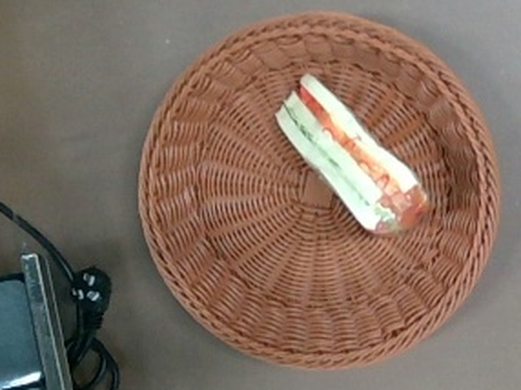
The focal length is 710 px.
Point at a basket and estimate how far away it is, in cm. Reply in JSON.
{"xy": [232, 217], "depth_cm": 61.9}
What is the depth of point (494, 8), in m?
0.588
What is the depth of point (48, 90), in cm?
62.0
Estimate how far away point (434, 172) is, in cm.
60.1
